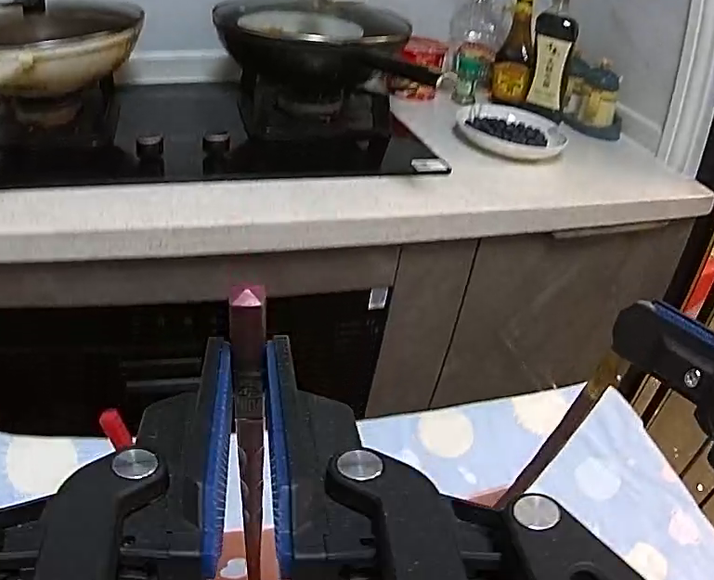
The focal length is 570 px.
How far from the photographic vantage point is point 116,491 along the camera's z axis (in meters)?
0.067

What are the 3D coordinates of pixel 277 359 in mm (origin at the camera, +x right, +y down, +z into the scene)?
(-16, 14, 116)

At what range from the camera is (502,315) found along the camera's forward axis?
894 millimetres

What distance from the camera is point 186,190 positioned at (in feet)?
2.226

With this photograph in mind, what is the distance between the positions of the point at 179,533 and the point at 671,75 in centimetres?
116.3

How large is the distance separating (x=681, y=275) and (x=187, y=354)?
3.088 ft

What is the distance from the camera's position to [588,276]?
91.3 centimetres

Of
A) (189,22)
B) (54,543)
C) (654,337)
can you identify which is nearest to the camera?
(54,543)

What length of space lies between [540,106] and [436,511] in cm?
109.7

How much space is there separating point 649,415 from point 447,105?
821 millimetres

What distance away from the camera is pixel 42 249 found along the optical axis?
1.890 feet

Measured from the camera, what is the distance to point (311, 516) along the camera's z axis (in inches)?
2.75

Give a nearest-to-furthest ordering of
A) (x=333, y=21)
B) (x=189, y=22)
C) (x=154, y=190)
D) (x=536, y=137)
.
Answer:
(x=154, y=190), (x=333, y=21), (x=536, y=137), (x=189, y=22)

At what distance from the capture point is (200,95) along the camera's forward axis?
97.3cm

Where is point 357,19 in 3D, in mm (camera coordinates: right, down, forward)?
(12, -402, 789)

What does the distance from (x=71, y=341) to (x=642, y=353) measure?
2.283ft

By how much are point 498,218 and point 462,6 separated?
655 millimetres

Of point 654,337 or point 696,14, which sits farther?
point 696,14

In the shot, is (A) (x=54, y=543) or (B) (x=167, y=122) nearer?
(A) (x=54, y=543)

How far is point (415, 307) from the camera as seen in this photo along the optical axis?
82.6cm

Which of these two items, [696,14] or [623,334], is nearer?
[623,334]

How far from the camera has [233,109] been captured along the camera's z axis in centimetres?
92.8

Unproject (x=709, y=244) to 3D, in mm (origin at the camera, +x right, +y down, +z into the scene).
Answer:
(722, -60, 998)
